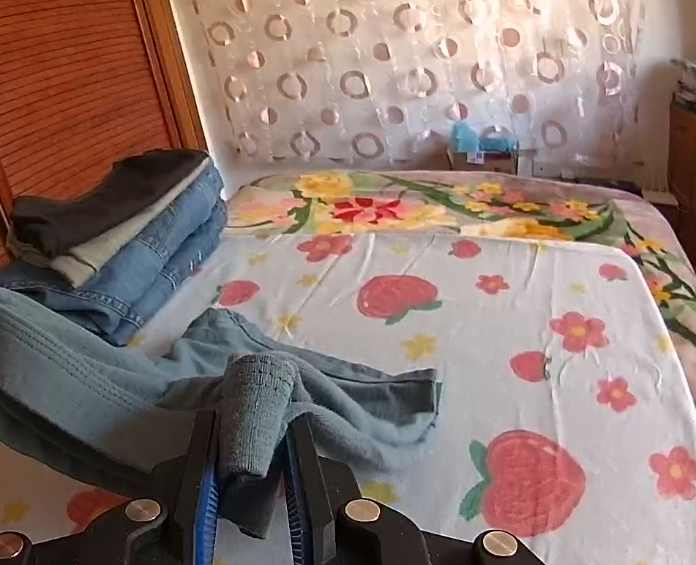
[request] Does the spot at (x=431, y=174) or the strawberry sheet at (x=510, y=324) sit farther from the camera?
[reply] spot at (x=431, y=174)
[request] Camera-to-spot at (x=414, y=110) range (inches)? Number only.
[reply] 82.4
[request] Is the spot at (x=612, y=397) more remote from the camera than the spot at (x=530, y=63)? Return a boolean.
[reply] False
